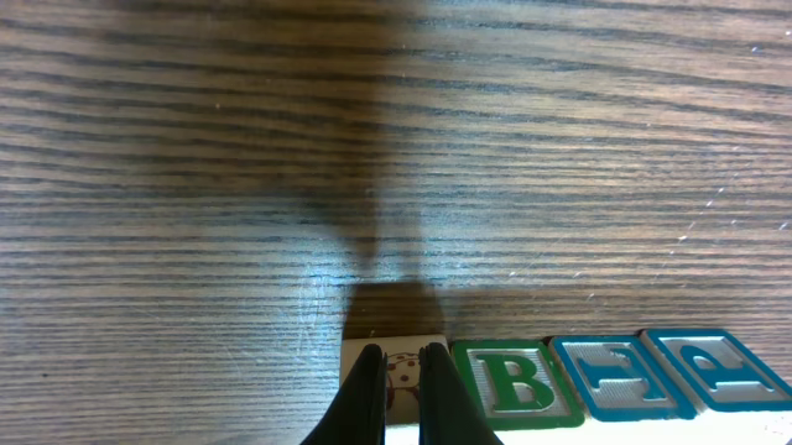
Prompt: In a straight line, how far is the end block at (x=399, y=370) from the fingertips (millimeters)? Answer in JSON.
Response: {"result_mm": 9}

